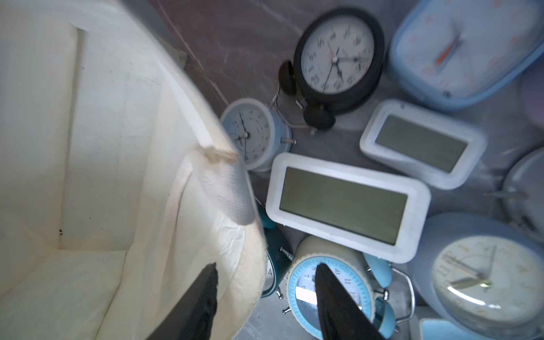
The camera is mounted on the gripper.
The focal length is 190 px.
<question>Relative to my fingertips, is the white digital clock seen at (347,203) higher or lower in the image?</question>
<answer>higher</answer>
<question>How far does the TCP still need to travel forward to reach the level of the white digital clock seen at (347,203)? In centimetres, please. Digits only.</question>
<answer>8.5</answer>
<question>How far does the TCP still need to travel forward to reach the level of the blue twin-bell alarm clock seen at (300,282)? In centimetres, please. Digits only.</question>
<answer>6.4</answer>
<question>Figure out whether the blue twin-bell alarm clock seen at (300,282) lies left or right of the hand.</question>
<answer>right</answer>
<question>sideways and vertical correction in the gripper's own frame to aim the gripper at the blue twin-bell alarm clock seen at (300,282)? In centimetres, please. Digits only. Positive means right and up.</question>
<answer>[3.4, -10.1]</answer>
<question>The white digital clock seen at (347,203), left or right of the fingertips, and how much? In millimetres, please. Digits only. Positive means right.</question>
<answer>75</answer>
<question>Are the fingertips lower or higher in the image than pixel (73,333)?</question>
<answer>higher</answer>
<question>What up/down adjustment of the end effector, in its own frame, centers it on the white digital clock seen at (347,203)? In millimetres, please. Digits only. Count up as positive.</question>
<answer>-22</answer>
